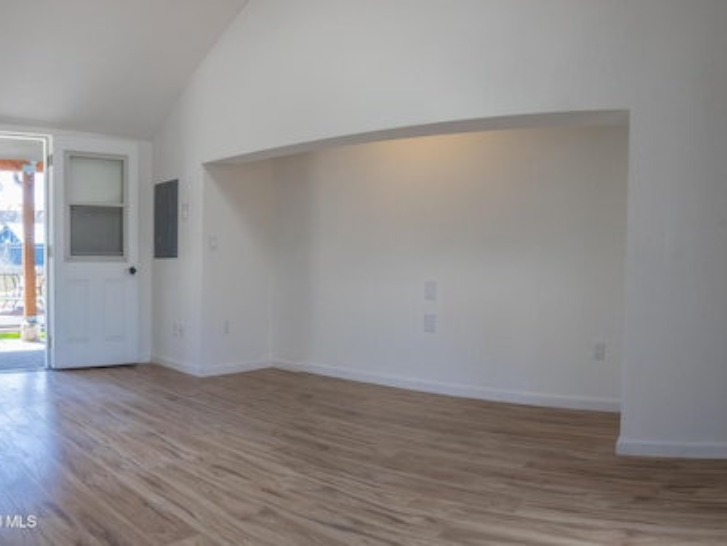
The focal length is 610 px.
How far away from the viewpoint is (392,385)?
5062 mm

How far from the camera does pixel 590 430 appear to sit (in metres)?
3.76

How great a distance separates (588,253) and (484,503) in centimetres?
228

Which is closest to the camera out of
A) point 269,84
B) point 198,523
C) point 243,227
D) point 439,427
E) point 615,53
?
point 198,523

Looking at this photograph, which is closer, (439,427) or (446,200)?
(439,427)

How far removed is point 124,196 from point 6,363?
1.99 metres

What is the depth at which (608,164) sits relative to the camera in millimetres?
4206

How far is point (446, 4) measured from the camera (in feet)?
11.9

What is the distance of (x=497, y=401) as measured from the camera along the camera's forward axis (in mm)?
4520

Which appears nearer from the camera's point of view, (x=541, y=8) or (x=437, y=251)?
(x=541, y=8)

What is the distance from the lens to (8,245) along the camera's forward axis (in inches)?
389

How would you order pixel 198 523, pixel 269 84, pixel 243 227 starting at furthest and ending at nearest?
pixel 243 227, pixel 269 84, pixel 198 523

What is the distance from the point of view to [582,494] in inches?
107

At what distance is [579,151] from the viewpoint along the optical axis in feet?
14.1

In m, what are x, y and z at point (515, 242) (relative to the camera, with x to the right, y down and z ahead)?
(1.11, -0.23, 4.51)

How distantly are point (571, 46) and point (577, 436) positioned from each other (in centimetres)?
219

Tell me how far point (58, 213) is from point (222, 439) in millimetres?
3196

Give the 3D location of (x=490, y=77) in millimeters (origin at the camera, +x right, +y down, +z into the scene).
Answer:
(712, -1105, 3470)

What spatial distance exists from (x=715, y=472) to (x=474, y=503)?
128 cm

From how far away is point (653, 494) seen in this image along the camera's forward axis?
8.91ft

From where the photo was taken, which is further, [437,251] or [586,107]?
[437,251]

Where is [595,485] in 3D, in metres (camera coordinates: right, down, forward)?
(1.06, 0.97, 2.83)

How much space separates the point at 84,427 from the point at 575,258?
341 centimetres
